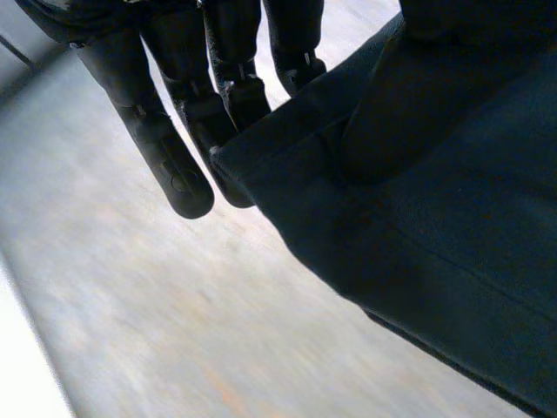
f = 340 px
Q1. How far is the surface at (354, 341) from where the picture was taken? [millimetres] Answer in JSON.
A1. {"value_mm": 513}

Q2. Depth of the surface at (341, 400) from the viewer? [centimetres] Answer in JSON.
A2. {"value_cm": 48.4}

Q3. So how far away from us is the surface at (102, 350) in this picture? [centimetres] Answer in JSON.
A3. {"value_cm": 63.2}

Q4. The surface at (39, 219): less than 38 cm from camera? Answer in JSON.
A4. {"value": false}

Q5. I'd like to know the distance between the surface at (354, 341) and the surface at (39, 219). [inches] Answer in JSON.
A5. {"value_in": 31.4}

